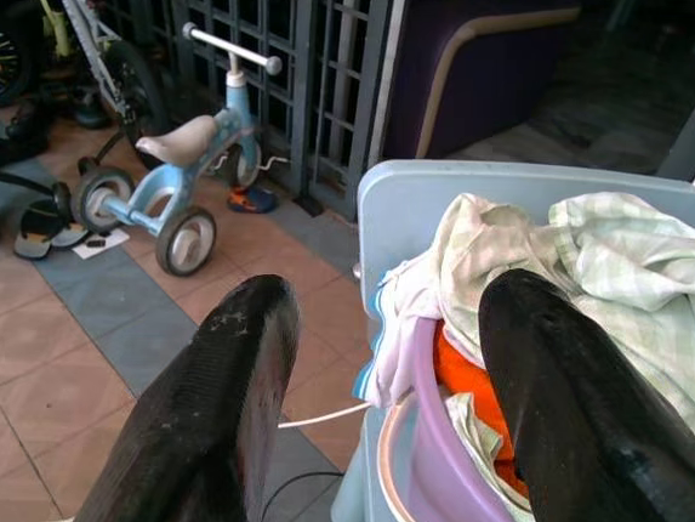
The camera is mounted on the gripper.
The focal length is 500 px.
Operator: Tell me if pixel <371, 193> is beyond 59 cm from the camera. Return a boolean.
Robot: false
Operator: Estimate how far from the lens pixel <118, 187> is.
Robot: about 123.5 cm
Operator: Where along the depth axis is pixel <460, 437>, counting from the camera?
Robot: about 30.9 cm
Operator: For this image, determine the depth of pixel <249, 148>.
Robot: about 136.8 cm
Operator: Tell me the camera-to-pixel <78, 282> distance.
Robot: about 115.1 cm
